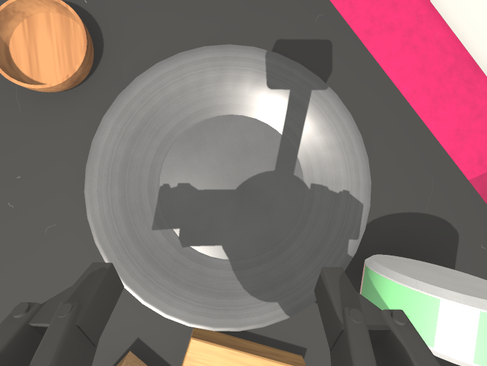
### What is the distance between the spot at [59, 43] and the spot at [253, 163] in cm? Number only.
17

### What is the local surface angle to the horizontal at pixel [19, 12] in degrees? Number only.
78

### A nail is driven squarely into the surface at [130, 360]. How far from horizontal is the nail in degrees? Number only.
0

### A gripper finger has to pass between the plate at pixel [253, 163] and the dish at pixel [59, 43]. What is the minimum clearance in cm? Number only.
4

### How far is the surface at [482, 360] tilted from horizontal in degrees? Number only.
15

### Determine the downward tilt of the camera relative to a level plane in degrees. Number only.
86

